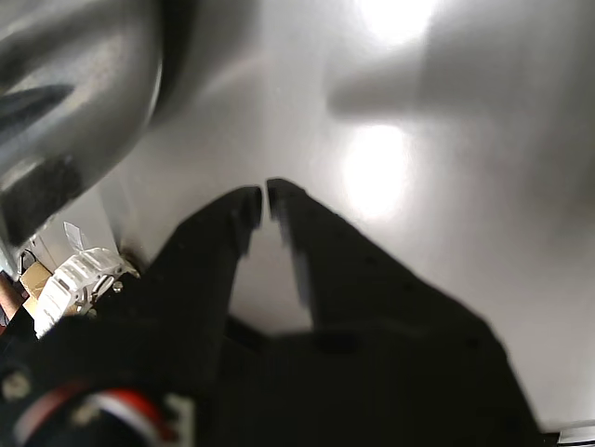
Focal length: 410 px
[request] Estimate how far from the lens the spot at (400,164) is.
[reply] 135 millimeters
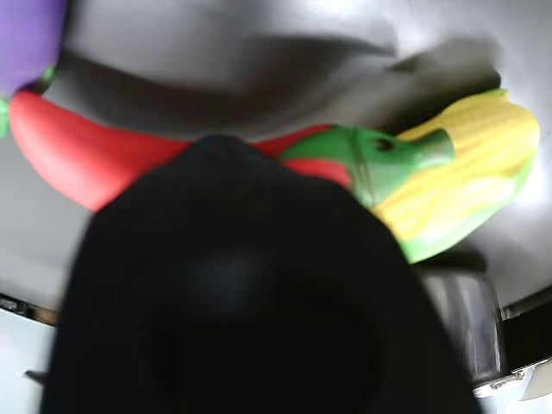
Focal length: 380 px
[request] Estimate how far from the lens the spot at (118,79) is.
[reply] 115 millimeters
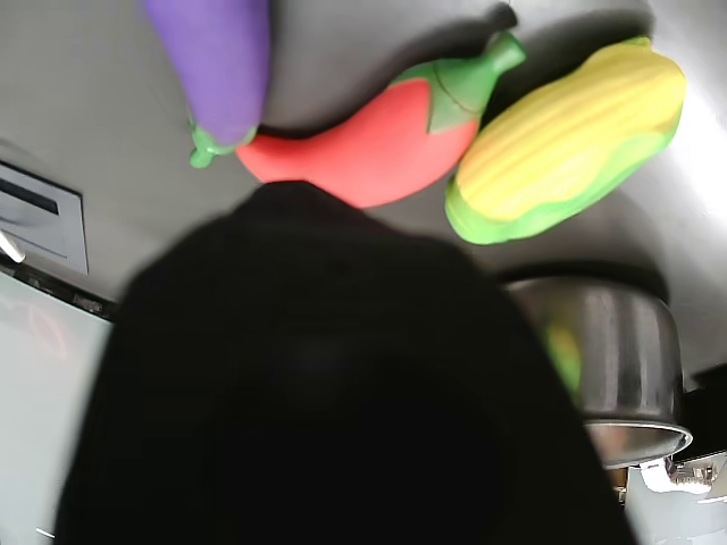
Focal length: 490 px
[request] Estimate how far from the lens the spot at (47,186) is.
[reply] 293 millimeters
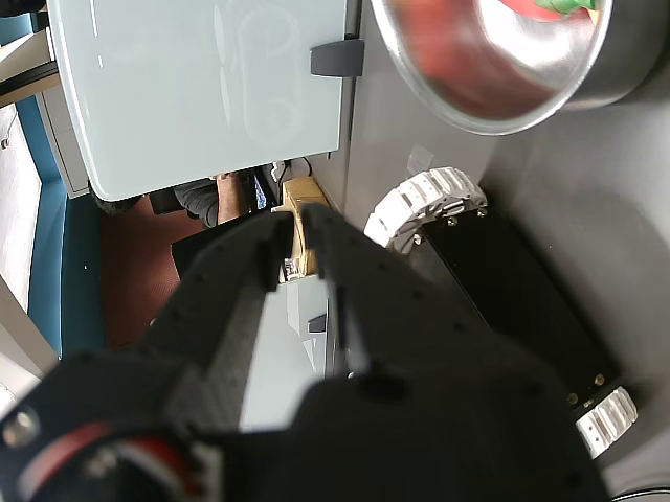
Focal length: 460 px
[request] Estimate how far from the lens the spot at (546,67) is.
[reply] 265 millimeters
